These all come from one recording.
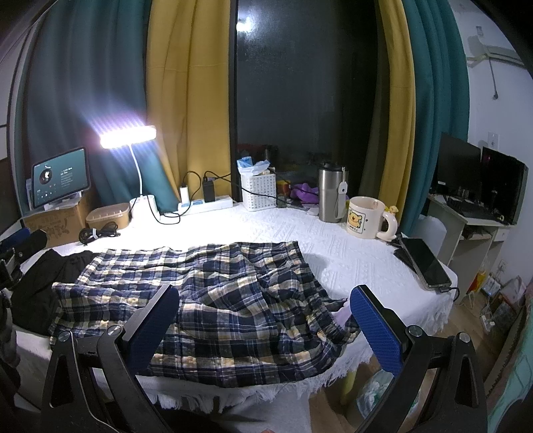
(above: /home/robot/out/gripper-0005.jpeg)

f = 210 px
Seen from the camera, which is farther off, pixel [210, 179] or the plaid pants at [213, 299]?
pixel [210, 179]
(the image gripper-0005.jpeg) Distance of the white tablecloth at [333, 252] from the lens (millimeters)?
420
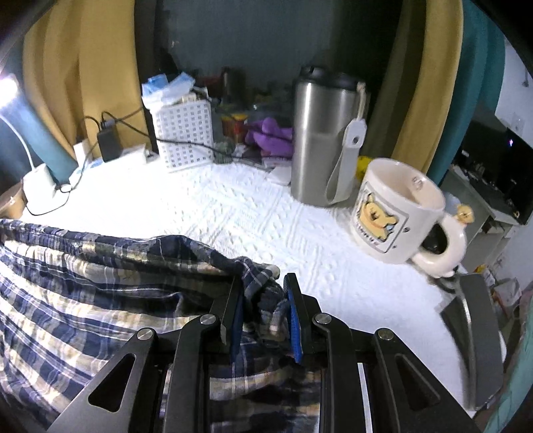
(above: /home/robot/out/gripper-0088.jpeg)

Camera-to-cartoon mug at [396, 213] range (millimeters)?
154
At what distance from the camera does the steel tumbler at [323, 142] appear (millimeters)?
192
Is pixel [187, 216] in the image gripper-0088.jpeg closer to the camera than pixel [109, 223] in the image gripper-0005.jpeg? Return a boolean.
true
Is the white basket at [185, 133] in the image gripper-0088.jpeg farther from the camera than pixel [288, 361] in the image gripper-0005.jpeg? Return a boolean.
true
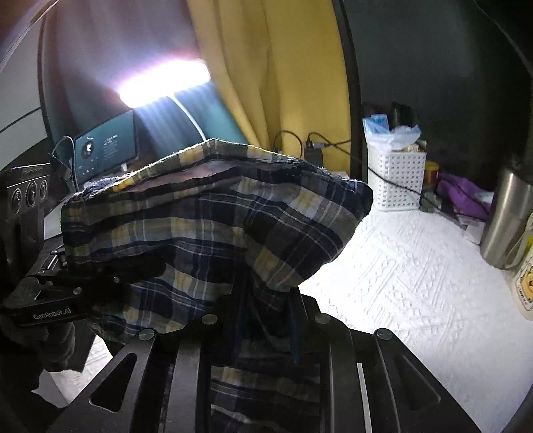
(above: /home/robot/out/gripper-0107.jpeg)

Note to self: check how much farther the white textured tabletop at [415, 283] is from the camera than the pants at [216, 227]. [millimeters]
73
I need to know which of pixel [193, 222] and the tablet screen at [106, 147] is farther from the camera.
tablet screen at [106, 147]
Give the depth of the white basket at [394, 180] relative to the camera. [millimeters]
289
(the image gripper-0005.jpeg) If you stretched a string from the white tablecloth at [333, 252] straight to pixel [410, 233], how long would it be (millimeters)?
705
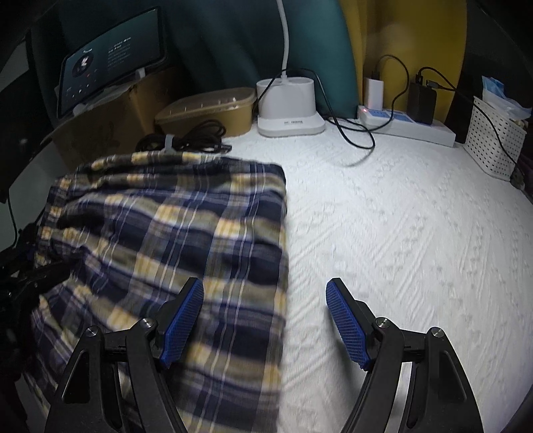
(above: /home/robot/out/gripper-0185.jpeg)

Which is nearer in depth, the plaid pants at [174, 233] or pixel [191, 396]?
pixel [191, 396]
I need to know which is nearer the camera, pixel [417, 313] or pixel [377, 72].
pixel [417, 313]
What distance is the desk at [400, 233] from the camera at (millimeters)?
129
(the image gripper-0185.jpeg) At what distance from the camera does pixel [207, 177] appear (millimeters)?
149
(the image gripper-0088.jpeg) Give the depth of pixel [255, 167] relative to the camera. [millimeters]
318
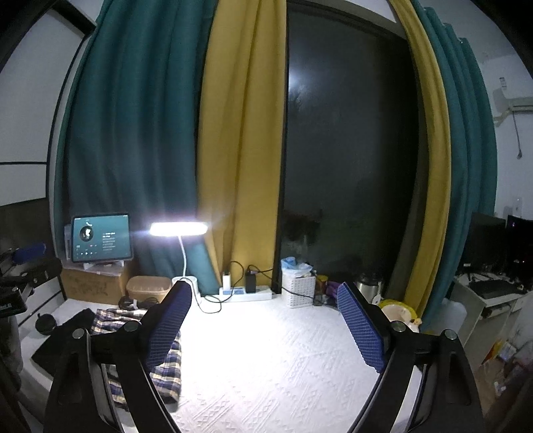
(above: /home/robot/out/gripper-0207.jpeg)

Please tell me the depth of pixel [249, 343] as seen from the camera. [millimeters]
471
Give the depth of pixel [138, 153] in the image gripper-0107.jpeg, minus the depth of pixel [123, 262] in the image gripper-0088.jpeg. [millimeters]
305
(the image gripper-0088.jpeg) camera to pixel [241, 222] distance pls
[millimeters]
232
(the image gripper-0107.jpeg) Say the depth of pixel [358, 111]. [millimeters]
314
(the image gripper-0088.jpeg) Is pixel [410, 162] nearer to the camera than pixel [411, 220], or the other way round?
pixel [411, 220]
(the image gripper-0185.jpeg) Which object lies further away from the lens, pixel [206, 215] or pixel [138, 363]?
pixel [206, 215]
